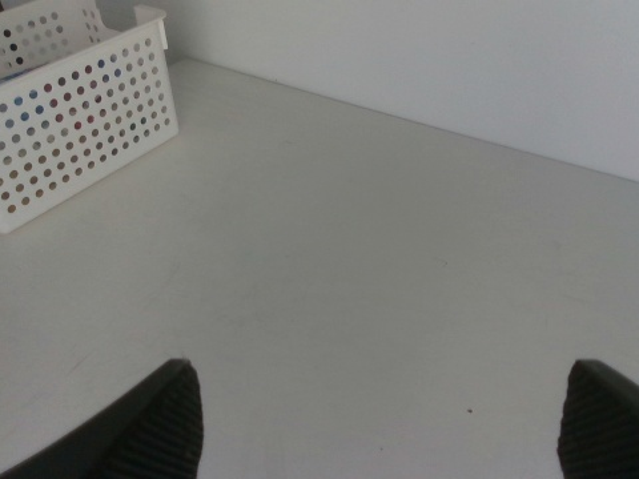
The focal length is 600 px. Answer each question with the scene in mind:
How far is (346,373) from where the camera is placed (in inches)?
18.10

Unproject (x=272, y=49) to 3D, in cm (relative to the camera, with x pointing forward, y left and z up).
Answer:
(82.6, 6.4, 25.8)

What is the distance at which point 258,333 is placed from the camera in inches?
19.62

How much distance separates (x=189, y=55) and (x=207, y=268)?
50.3cm

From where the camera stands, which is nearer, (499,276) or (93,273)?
(499,276)

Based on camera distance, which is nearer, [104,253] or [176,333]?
[176,333]

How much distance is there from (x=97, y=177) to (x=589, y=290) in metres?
0.523

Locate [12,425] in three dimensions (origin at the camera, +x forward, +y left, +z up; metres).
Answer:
(0.450, 0.221, -0.134)

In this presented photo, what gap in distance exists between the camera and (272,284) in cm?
54.3

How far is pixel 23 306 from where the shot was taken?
21.52 inches

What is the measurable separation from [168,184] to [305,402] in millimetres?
337

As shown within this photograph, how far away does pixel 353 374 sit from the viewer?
458 mm

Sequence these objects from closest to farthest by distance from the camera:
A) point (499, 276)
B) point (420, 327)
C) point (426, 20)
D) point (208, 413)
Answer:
point (208, 413) < point (420, 327) < point (499, 276) < point (426, 20)

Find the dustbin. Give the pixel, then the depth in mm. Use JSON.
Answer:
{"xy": [73, 112], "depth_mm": 626}

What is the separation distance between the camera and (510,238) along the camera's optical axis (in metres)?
0.563

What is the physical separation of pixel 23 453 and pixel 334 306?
0.822 feet

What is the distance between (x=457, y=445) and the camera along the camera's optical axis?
405 mm

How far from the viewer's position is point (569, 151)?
641mm
